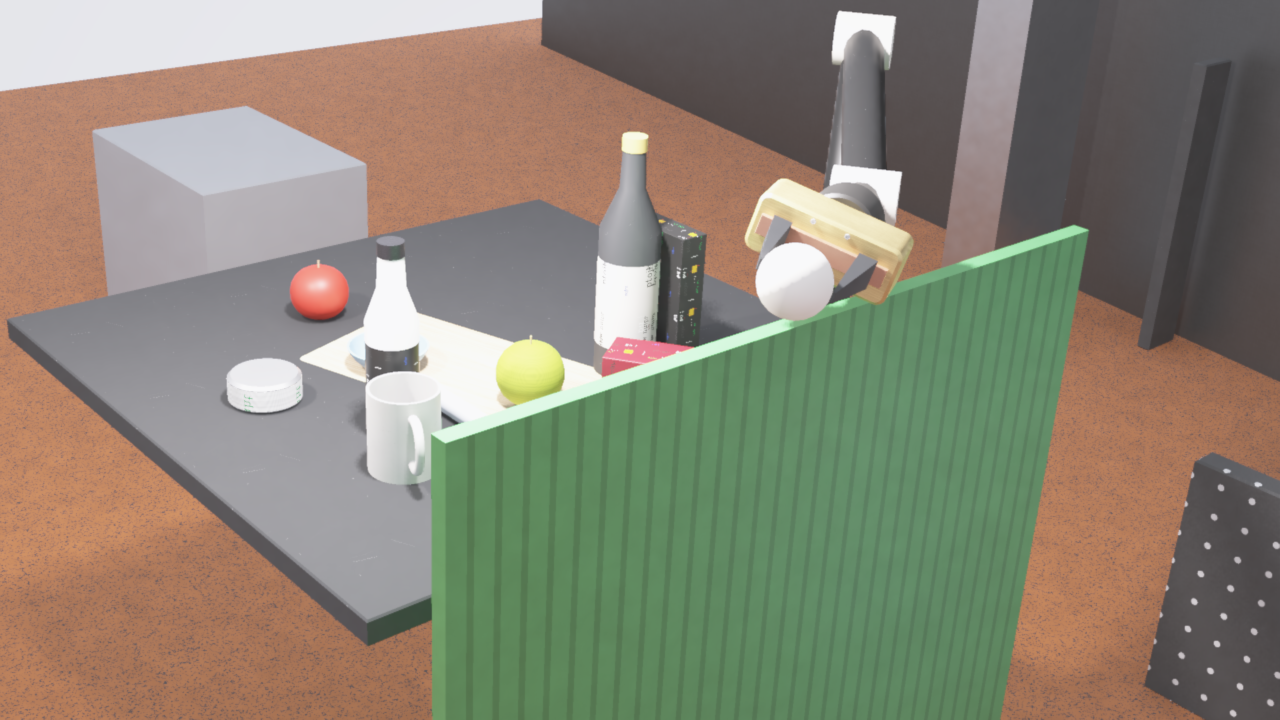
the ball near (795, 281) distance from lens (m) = 1.32
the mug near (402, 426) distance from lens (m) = 1.65
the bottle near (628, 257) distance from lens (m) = 1.87
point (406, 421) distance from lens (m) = 1.65
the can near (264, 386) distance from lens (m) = 1.80
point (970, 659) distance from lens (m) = 1.96
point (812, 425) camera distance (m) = 1.57
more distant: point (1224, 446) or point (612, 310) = point (1224, 446)
